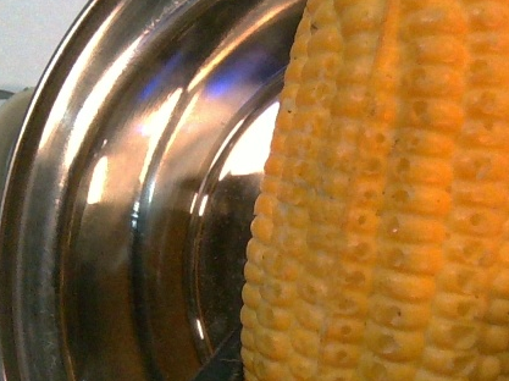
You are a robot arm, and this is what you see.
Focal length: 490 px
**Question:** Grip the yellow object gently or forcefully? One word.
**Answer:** Gently

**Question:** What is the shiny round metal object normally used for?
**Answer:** Holding food

**Question:** Could you tell me the side and height adjustment to line the gripper up with the corn at pixel column 415, row 233?
**Answer:** right by 0.2 in; up by 1.4 in

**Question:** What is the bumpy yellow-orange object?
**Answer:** An ear of corn

